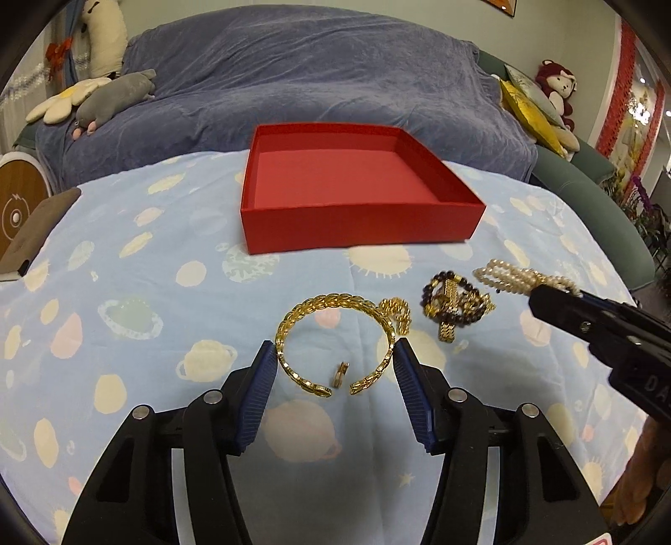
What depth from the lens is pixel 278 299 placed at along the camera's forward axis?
198mm

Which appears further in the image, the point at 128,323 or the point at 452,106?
the point at 452,106

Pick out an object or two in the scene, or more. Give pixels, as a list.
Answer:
- bangle [331, 309]

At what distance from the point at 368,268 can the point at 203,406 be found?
7.20 inches

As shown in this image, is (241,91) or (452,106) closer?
(241,91)

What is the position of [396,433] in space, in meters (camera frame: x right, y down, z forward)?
(0.037, 0.095, 0.141)

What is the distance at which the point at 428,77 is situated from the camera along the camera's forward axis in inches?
36.43

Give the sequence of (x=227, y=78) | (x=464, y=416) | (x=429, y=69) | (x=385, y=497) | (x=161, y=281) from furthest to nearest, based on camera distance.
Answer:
(x=429, y=69), (x=227, y=78), (x=161, y=281), (x=385, y=497), (x=464, y=416)

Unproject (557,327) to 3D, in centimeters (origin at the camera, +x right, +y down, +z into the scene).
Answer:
(11.3, 2.3, 9.6)

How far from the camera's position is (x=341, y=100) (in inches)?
27.57

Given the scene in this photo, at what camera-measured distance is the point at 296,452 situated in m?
0.128

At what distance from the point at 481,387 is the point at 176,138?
95.5cm

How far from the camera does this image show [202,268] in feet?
0.681

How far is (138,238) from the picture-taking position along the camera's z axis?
222 millimetres

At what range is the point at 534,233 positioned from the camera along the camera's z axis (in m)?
0.323

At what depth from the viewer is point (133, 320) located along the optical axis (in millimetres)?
164

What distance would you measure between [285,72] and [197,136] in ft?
1.692

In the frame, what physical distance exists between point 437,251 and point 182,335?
0.815 ft
